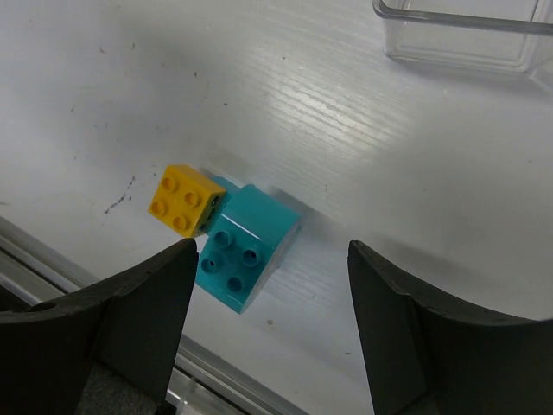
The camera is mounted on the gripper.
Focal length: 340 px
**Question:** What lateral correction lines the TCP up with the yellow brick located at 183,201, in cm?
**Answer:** left: 4.9

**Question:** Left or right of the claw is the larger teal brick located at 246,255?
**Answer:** left

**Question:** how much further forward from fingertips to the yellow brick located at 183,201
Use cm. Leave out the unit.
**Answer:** 3.8

